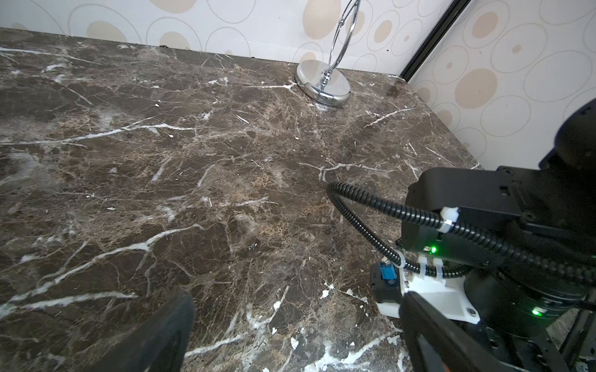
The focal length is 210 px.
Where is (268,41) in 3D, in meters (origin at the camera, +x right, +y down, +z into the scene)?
(-0.067, -0.337, 0.513)

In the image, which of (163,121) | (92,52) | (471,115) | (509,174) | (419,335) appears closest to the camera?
(419,335)

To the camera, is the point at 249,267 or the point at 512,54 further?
the point at 512,54

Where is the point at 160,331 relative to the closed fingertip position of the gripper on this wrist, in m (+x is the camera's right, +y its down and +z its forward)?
(-0.047, -0.004, -0.024)

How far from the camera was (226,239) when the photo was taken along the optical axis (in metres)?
0.256

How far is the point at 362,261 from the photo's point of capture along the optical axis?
30.3 cm

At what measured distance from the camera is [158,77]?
0.357m

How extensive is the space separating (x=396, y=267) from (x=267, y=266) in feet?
0.488

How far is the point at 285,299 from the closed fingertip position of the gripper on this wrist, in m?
0.165

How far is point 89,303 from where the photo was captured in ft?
0.617

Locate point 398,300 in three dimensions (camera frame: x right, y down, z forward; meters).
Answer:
(0.108, 0.112, 0.218)

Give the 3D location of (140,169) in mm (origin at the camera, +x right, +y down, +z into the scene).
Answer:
(-198, -21, 266)

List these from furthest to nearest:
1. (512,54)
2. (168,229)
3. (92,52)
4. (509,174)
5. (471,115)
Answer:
(471,115)
(512,54)
(92,52)
(168,229)
(509,174)

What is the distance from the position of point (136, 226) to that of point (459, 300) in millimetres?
339

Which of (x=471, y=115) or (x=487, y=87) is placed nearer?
(x=487, y=87)

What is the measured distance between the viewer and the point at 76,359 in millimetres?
169

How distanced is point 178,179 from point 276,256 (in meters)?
0.160

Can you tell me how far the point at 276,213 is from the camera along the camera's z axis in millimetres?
297

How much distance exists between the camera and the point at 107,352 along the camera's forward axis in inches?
6.95

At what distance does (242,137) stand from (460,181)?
298 mm

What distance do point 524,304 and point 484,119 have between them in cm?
67.1

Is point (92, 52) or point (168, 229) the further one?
point (92, 52)

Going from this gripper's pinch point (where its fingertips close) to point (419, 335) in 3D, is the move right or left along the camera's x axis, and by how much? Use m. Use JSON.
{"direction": "right", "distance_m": 0.049}

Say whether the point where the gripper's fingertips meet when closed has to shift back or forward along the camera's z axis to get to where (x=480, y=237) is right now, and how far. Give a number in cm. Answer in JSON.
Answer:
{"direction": "forward", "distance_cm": 4.4}

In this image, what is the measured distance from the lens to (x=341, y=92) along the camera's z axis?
0.501 m

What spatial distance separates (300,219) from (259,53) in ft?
1.425

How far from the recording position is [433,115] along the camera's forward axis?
65.6 centimetres
